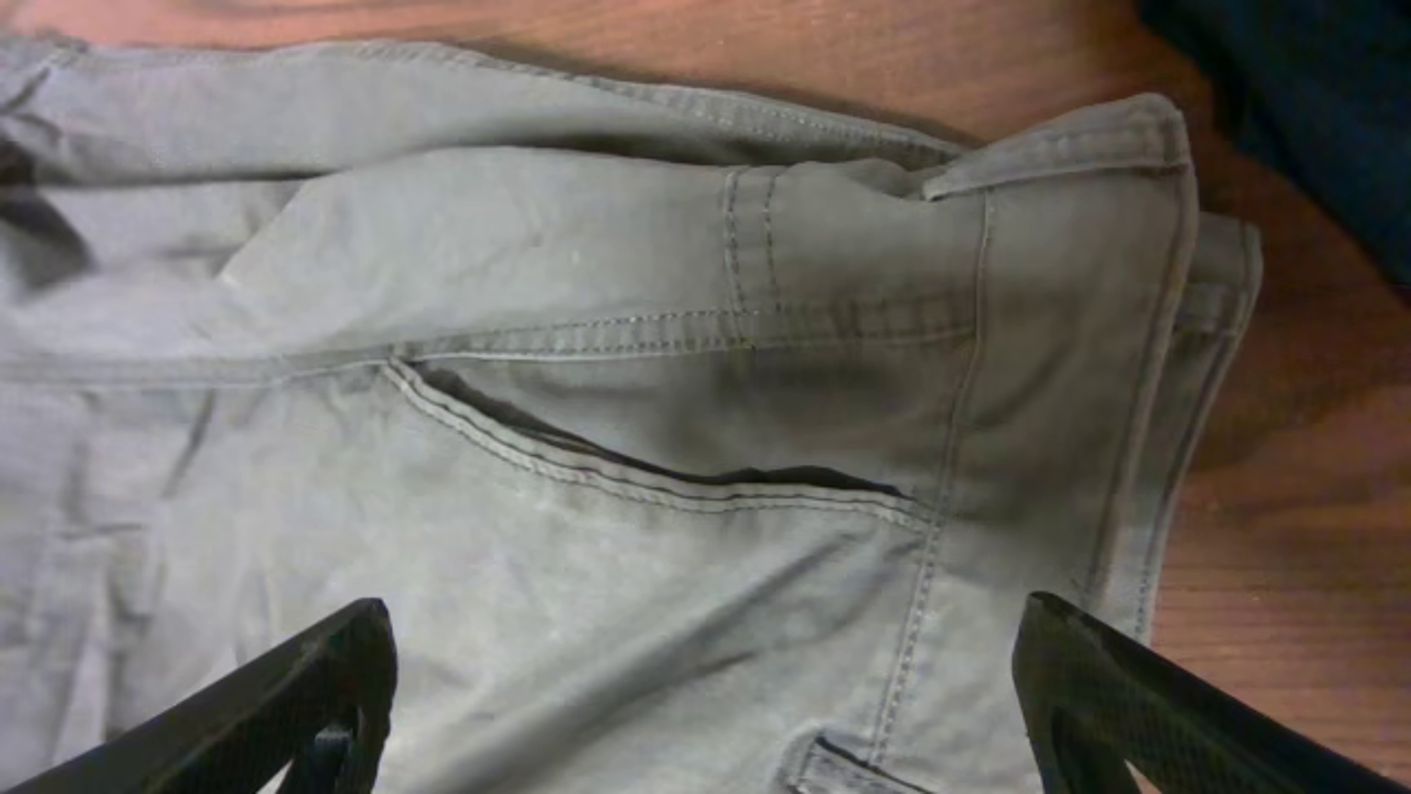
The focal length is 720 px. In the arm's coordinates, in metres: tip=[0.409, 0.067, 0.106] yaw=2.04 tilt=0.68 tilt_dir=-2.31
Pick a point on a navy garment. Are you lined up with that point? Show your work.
Navy garment: pixel (1306, 58)
Where the gripper would land if lowered straight down: (810, 592)
Gap right in the image ~ 0.119 m
Gap up in the image ~ 0.121 m
Image right, in the arm's axes = (cos(yaw), sin(yaw)) = (cos(2.04), sin(2.04)) = (-0.452, 0.892)
Image up, in the arm's axes = (-sin(yaw), cos(yaw)) = (-0.892, -0.452)
Move = gap right * image right + gap up * image up = 0.119 * (-0.452, 0.892) + 0.121 * (-0.892, -0.452) = (-0.162, 0.051) m
New position = tip + move = (0.409, 0.067) + (-0.162, 0.051) = (0.247, 0.118) m
Length of the move = sqrt((-0.162)**2 + 0.051**2) = 0.170 m
Lined up (within 0.02 m)? 0.170 >= 0.02, so no
